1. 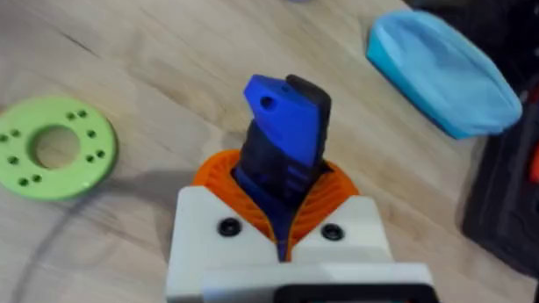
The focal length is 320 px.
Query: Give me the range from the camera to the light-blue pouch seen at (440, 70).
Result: 16 inches.
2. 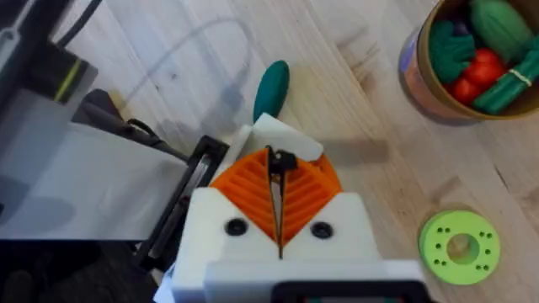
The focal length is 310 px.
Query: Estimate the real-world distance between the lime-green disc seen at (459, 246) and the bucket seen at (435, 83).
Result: 9 inches.
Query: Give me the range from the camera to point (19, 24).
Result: 4 inches.
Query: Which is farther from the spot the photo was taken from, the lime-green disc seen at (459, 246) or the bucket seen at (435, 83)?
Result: The lime-green disc.
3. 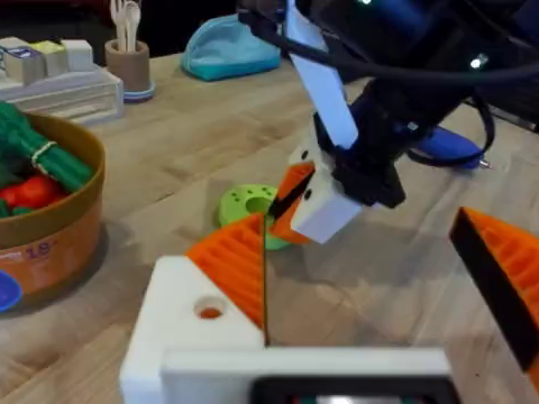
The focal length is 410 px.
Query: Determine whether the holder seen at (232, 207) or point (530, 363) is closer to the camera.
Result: Point (530, 363).
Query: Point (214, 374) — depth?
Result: 3 inches.
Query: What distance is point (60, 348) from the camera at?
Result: 11 inches.
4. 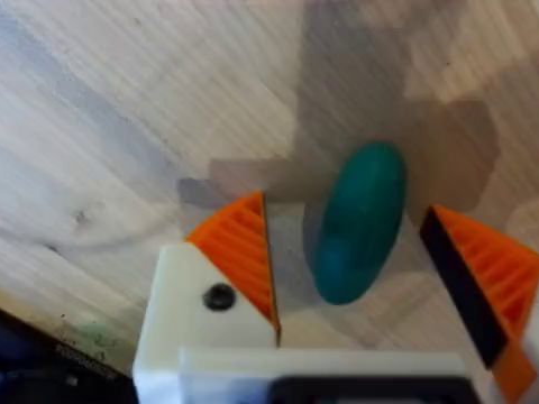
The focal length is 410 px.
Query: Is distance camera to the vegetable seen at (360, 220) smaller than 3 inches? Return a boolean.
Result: False
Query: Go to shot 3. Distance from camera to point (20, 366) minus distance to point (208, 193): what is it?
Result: -8 inches.
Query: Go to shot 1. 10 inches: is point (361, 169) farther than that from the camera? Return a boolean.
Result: True
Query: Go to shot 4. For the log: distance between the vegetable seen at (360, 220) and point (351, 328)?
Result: 4 inches.
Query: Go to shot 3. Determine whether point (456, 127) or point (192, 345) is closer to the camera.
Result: Point (192, 345).
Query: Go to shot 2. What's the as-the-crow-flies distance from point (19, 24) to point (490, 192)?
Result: 18 inches.
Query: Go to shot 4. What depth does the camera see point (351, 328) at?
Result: 10 inches.
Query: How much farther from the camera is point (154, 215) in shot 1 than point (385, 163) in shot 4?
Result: 6 inches.
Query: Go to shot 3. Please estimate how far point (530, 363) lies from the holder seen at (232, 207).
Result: 13 inches.
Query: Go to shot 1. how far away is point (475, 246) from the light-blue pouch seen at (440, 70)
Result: 11 inches.
